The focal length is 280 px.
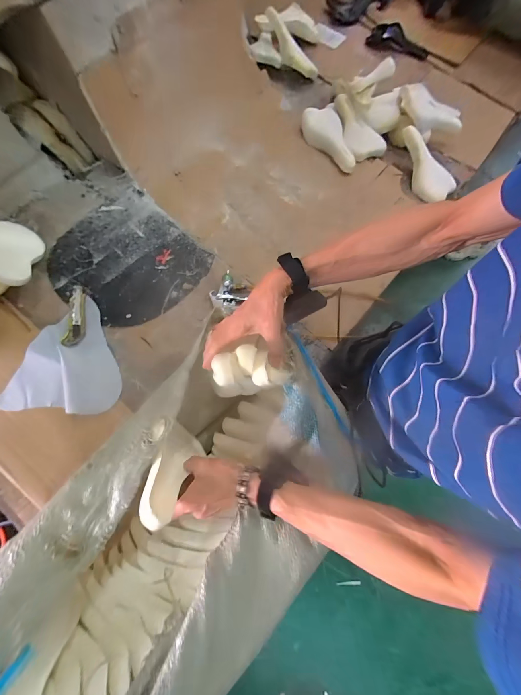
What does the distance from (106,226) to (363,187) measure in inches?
30.93

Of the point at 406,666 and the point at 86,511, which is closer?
the point at 86,511

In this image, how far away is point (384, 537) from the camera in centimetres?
30.6

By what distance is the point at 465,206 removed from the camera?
349 mm

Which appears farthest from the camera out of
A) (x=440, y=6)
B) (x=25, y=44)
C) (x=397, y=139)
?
(x=440, y=6)

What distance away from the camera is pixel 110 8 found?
58.9 centimetres

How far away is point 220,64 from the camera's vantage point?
85.9 centimetres

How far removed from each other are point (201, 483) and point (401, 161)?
45.76 inches

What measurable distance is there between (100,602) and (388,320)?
85.4 cm

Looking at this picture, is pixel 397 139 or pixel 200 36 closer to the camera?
pixel 200 36

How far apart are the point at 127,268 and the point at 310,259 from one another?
54.7cm

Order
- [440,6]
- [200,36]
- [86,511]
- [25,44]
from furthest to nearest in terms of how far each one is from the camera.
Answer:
1. [440,6]
2. [200,36]
3. [25,44]
4. [86,511]

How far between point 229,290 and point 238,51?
0.78 m

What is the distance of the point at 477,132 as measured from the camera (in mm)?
1064

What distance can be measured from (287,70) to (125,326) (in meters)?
1.08

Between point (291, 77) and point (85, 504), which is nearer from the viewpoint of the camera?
point (85, 504)

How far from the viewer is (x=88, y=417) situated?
579mm

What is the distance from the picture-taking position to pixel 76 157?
77.9 cm

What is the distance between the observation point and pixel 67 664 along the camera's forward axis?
368 millimetres

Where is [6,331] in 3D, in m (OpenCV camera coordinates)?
(-0.610, -0.038, 0.645)

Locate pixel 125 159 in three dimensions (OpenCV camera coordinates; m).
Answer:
(-0.366, -0.508, 0.745)

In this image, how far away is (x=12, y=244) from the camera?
24.56 inches

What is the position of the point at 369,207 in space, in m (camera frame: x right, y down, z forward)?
(0.332, -0.430, 0.869)
